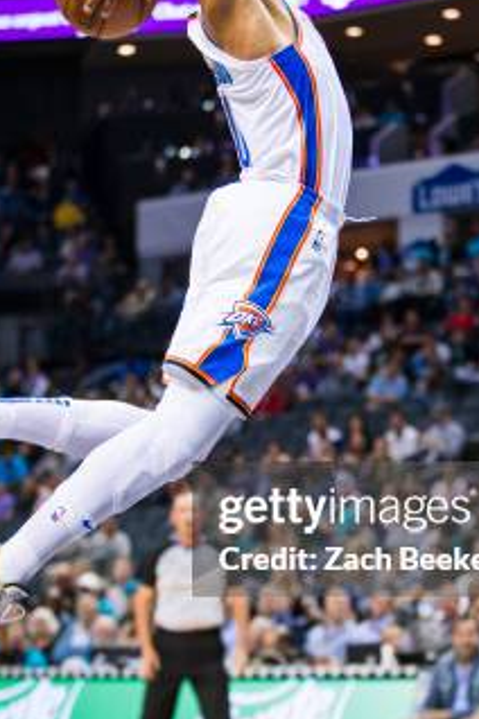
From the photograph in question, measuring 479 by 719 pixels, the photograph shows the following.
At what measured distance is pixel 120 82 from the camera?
1476 inches

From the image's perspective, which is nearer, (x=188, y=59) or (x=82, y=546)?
(x=82, y=546)

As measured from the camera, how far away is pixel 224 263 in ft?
18.3

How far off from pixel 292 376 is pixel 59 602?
8.36 meters

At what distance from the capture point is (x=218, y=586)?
795cm

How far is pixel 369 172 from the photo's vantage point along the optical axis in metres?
28.7

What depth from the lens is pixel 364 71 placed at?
34.0 meters

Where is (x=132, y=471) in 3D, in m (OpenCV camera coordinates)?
(-0.29, 0.31, 5.38)

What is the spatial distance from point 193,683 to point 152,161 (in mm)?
19378

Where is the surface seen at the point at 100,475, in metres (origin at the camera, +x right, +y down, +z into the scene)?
(-0.38, 0.32, 5.39)

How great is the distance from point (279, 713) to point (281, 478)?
779 cm

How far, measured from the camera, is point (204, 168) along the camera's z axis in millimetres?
30358

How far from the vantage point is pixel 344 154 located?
19.0 feet

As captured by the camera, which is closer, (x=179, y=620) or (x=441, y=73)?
(x=179, y=620)

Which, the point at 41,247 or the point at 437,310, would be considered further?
the point at 41,247

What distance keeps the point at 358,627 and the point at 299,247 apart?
10.4m

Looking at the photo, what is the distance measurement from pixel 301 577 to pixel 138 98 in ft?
90.5

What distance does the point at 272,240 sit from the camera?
556cm

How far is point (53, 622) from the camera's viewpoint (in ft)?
54.3

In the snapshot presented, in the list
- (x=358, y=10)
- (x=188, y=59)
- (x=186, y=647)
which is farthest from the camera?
(x=188, y=59)

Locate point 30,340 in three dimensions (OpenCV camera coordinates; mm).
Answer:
(-3152, -292, 29520)

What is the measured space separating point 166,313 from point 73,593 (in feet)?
34.0

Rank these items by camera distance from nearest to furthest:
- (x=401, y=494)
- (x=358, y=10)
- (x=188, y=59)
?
1. (x=401, y=494)
2. (x=358, y=10)
3. (x=188, y=59)
